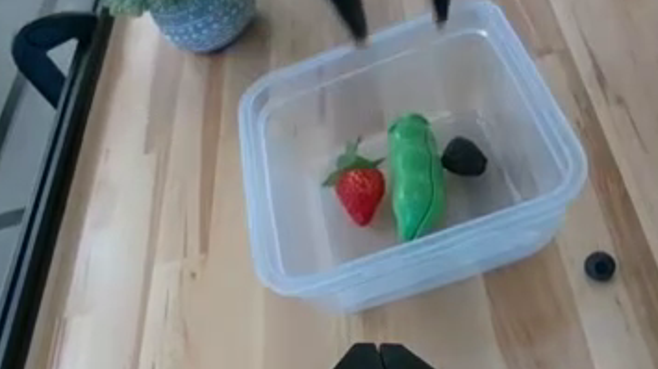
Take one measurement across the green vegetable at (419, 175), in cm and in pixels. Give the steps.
Actual size ≈ 2.8 cm
Opposite edges: (394, 178), (442, 173)
Size in the image = √((442 - 394)² + (178 - 173)²) = 48 px
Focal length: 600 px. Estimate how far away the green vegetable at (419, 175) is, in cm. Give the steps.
Depth = focal length · actual size / size in the image = 600 · 2.8 / 48 = 35.0 cm
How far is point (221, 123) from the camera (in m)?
0.478
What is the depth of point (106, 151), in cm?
51.1
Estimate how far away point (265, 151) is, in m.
0.369
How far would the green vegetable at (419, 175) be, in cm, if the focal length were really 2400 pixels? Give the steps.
Depth = focal length · actual size / size in the image = 2400 · 2.8 / 48 = 140.0 cm
